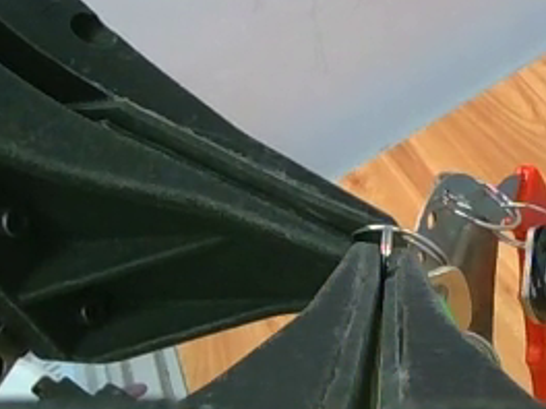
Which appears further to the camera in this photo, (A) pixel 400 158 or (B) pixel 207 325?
(A) pixel 400 158

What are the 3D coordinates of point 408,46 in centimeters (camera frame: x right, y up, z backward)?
(13.4, 15.7, -78.2)

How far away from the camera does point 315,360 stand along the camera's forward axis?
0.305 feet

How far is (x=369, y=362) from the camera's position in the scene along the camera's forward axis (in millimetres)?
94

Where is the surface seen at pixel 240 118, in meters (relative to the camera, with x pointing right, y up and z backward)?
(-0.028, 0.083, -0.783)

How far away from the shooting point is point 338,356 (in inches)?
3.70

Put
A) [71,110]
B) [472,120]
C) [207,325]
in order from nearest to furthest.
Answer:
1. [71,110]
2. [207,325]
3. [472,120]

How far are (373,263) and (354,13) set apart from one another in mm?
647

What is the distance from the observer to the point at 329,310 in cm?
11.1

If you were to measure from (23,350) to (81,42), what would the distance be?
7.5 centimetres

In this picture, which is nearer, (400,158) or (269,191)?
(269,191)

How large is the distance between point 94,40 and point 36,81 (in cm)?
1.5

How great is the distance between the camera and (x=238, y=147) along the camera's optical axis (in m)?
0.171

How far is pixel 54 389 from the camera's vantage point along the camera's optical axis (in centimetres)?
49.5

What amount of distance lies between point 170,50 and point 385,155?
0.709 feet

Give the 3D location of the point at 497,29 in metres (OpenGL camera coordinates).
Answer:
(0.230, 0.180, -0.796)

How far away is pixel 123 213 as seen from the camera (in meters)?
0.173

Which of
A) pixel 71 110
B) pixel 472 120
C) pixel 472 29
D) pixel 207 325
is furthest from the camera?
pixel 472 29

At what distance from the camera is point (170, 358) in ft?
2.295

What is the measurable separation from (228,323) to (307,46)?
59.8cm

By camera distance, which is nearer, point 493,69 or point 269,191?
point 269,191

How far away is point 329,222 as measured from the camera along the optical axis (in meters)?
0.168

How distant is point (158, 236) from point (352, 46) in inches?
24.45
